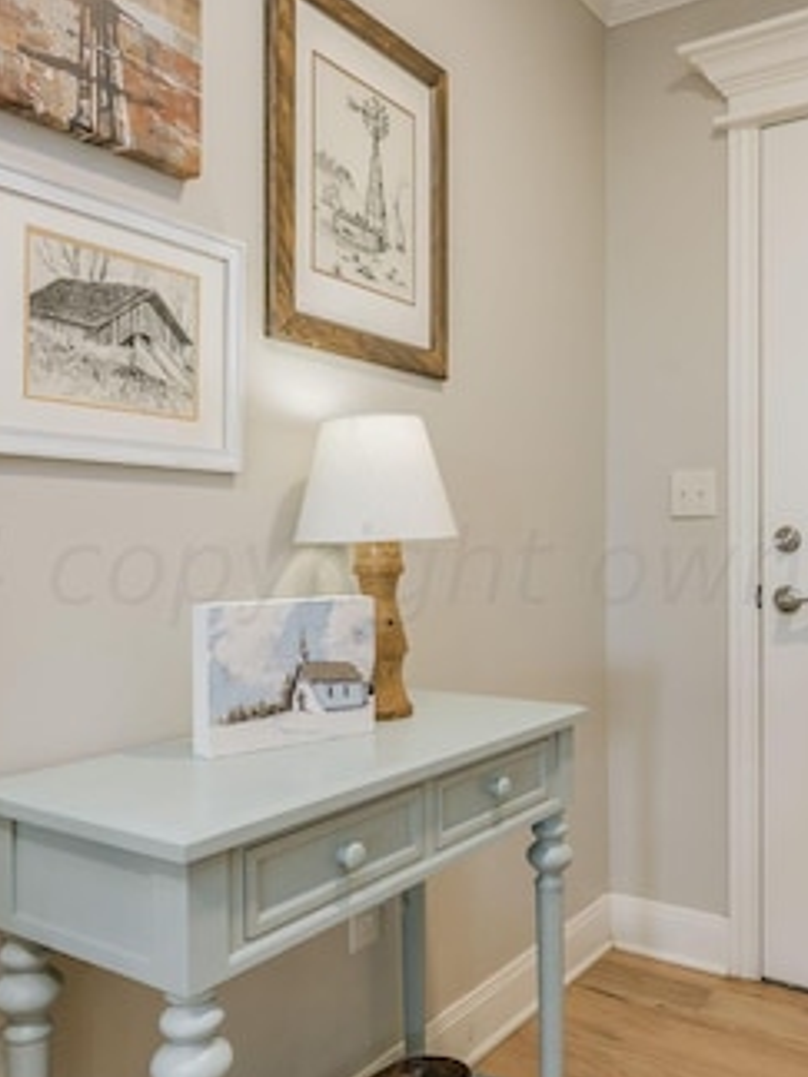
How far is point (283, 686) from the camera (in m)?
1.247
